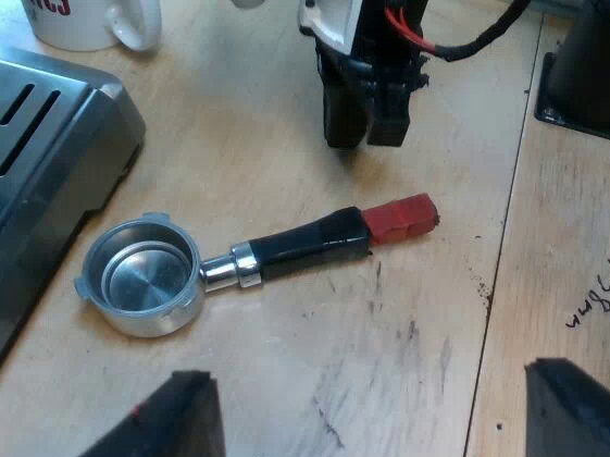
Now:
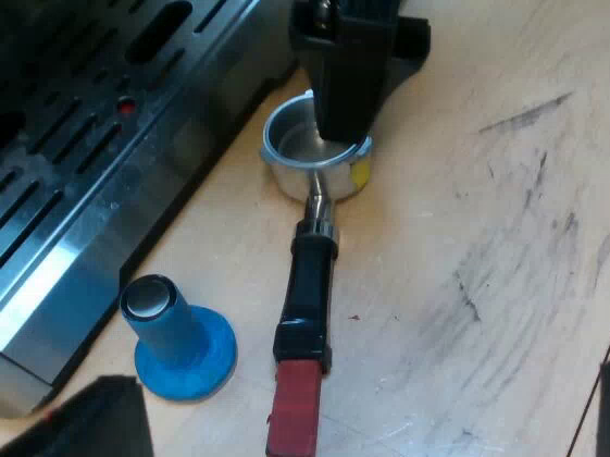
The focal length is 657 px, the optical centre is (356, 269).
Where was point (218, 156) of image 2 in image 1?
[36, 300]
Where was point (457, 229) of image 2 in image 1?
[308, 351]
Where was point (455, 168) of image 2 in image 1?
[297, 286]
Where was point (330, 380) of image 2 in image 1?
out of view
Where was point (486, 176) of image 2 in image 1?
[328, 292]
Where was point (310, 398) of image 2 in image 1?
out of view
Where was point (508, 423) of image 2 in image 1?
out of view
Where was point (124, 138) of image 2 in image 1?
out of view
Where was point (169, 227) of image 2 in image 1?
out of view
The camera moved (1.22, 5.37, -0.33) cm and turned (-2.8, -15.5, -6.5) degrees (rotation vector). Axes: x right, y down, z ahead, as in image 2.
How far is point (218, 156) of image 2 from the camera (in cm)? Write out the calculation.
In image 1: (36, 300)
Lens distortion: small
Without the rotation = (36, 300) rotated by (2.8, 15.5, 6.5) degrees = (235, 243)
Parallax in y = 243 − 156 = 87 px
Pixels from centre = 243 − 269 = -26 px
Depth = (focal length × move down − pixels from centre × move ahead) ÷ parallax = (657 × 5.37 − (-26) × (-0.33)) ÷ 87 = (3528.09 − 8.58) ÷ 87 = 3519.51 ÷ 87 = 40.5 cm
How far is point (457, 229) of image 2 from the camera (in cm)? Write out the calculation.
In image 1: (308, 351)
Lens distortion: small
Without the rotation = (308, 351) rotated by (2.8, 15.5, 6.5) degrees = (480, 324)
Parallax in y = 324 − 229 = 95 px
Pixels from centre = 324 − 269 = 55 px
Depth = (focal length × move down − pixels from centre × move ahead) ÷ parallax = (657 × 5.37 − 55 × (-0.33)) ÷ 95 = (3528.09 − (-18.15)) ÷ 95 = 3546.24 ÷ 95 = 37.3 cm
